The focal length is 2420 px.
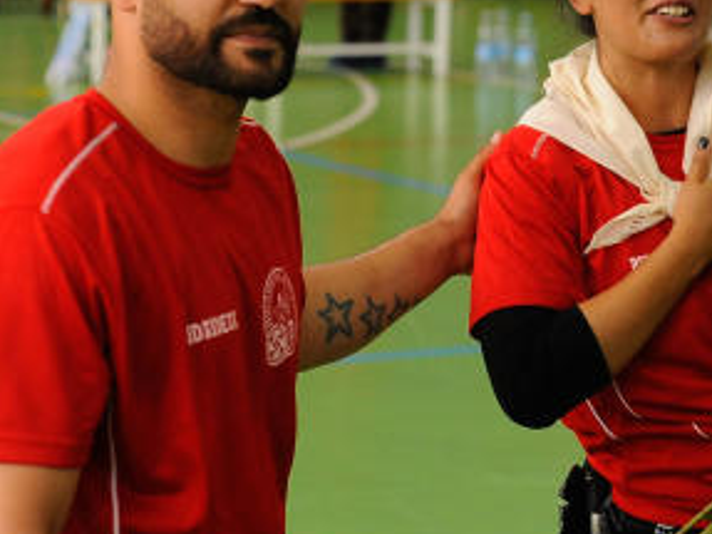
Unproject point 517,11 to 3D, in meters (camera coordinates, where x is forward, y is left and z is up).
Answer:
(19.97, -1.33, 2.12)

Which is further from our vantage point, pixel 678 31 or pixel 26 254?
pixel 678 31

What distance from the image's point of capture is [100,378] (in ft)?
7.78

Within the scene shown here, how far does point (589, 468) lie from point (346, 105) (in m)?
9.78

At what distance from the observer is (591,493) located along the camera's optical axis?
10.9ft

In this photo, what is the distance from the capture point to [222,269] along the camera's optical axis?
101 inches

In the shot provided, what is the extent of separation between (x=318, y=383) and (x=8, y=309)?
431 centimetres

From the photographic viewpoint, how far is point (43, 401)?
232cm

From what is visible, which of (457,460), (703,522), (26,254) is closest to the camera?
(26,254)

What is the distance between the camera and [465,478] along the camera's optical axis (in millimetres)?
5648

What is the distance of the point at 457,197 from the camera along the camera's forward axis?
3421mm

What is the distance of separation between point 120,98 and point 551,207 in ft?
2.57

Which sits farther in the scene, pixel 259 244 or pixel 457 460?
pixel 457 460

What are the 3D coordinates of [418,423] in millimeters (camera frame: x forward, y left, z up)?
(6174, -158, -397)

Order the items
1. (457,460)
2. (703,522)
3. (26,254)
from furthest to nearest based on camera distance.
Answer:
1. (457,460)
2. (703,522)
3. (26,254)

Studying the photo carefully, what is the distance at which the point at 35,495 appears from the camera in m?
2.31

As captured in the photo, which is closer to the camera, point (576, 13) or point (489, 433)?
point (576, 13)

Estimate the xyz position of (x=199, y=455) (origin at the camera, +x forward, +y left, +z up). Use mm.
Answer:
(2504, 159, -192)

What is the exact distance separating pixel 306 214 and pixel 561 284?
20.1 feet

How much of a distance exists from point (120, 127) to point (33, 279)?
254 millimetres

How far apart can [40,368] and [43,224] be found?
0.15 m

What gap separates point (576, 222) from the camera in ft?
10.4

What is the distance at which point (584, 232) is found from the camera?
3.18m
